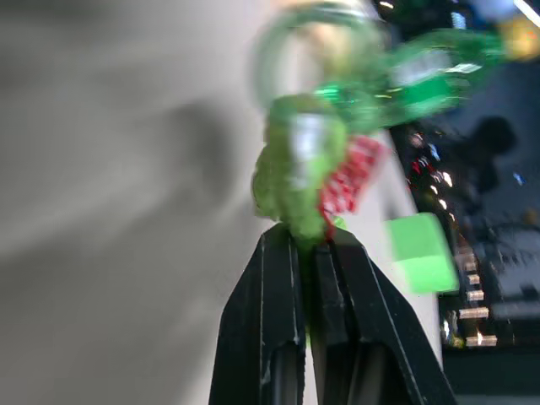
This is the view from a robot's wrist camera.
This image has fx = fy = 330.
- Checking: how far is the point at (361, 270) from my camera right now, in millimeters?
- Depth: 68mm.
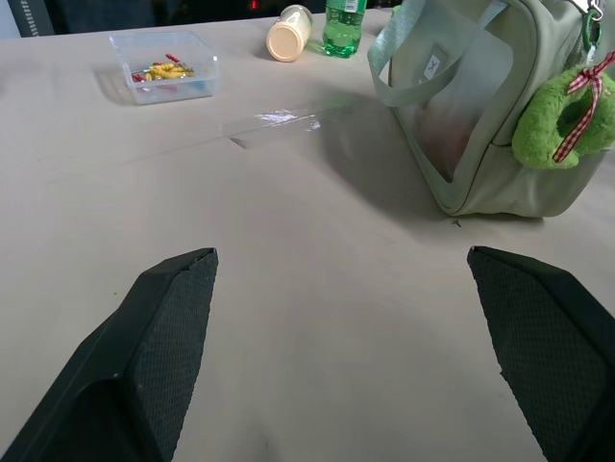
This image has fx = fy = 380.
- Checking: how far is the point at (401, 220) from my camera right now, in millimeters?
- Depth: 313mm.
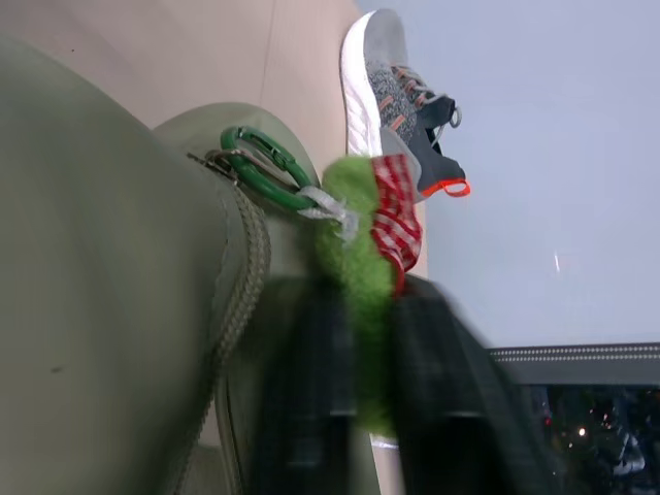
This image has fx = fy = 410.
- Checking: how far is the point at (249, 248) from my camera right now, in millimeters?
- Depth: 84mm.
